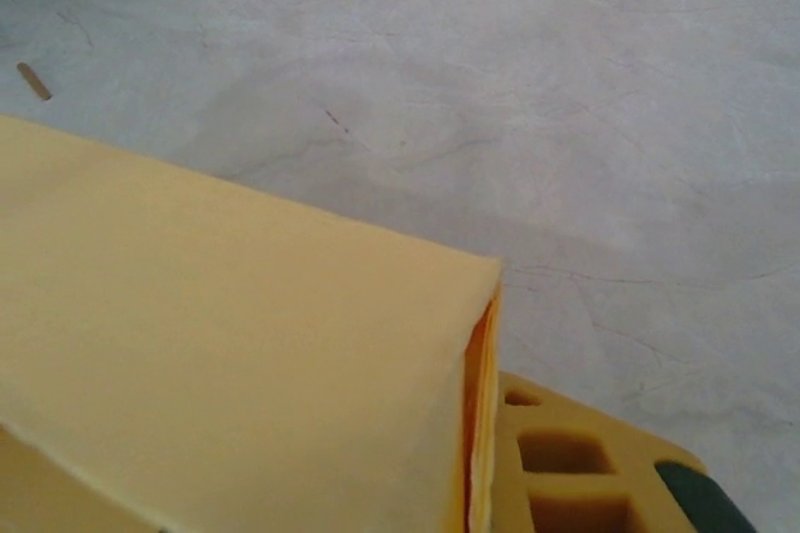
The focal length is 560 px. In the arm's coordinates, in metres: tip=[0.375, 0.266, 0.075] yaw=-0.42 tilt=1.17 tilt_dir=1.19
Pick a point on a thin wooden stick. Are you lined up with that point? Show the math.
Thin wooden stick: at (23, 67)
Going straight down, the gripper lands at: (474, 492)
Offset right in the picture ≈ -0.217 m
Offset up in the picture ≈ 0.191 m
Picture right, in the arm's axes = (cos(yaw), sin(yaw)) = (cos(-0.42), sin(-0.42)) = (0.913, -0.408)
Picture up, in the arm's axes = (-sin(yaw), cos(yaw)) = (0.408, 0.913)
Move = offset right · picture right + offset up · picture up = -0.217 · (0.913, -0.408) + 0.191 · (0.408, 0.913) = (-0.120, 0.263) m
Target = tip + move = (0.375, 0.266) + (-0.120, 0.263) = (0.255, 0.529) m
Distance to move = √((-0.120)² + 0.263²) = 0.289 m
Lined up (within 0.02 m)? 0.289 ≥ 0.02, so no
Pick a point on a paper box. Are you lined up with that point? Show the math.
Paper box: at (192, 366)
Going straight down, the gripper lands at: (474, 492)
Offset right in the picture ≈ -0.032 m
Offset up in the picture ≈ -0.004 m
Picture right, in the arm's axes = (cos(yaw), sin(yaw)) = (cos(-0.42), sin(-0.42)) = (0.913, -0.408)
Picture up, in the arm's axes = (-sin(yaw), cos(yaw)) = (0.408, 0.913)
Move = offset right · picture right + offset up · picture up = -0.032 · (0.913, -0.408) + (-0.004) · (0.408, 0.913) = (-0.031, 0.009) m
Target = tip + move = (0.375, 0.266) + (-0.031, 0.009) = (0.344, 0.275) m
Distance to move = √((-0.031)² + 0.009²) = 0.032 m
Lined up (within 0.02 m)? 0.032 ≥ 0.02, so no
